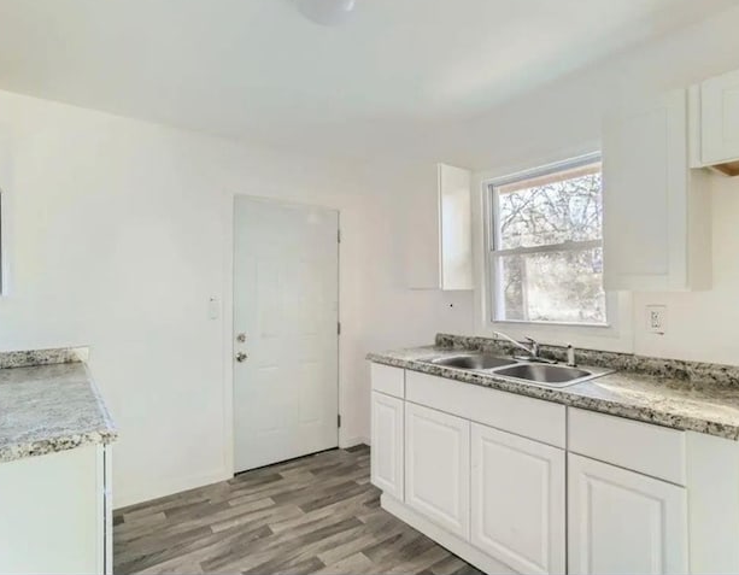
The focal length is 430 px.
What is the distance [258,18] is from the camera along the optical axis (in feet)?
5.57

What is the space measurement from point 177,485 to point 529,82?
320cm

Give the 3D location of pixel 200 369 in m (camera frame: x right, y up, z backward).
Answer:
(-1.13, -0.55, -2.90)

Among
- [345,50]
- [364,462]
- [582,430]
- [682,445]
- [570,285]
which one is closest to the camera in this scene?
[682,445]

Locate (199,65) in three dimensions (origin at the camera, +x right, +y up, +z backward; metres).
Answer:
(-0.81, 1.06, -2.05)

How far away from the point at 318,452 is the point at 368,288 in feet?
4.55

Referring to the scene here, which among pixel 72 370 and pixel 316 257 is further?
pixel 316 257

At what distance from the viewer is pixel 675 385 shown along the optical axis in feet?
5.71

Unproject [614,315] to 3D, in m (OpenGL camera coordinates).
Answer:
(1.22, -0.14, -2.13)

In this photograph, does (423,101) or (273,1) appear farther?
(423,101)

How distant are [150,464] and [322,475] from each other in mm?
1118

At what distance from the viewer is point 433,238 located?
8.89 ft

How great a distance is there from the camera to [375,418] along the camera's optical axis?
102 inches

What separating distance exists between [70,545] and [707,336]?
239 cm

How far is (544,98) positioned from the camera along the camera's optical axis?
2375 millimetres

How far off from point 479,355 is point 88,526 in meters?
2.02

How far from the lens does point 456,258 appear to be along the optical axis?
274 cm

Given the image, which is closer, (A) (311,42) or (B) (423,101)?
(A) (311,42)

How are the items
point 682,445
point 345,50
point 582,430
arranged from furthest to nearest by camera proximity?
1. point 345,50
2. point 582,430
3. point 682,445

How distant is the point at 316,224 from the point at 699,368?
260cm

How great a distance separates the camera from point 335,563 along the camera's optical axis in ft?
6.77

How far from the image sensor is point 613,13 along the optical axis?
1685 millimetres

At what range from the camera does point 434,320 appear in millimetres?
3092
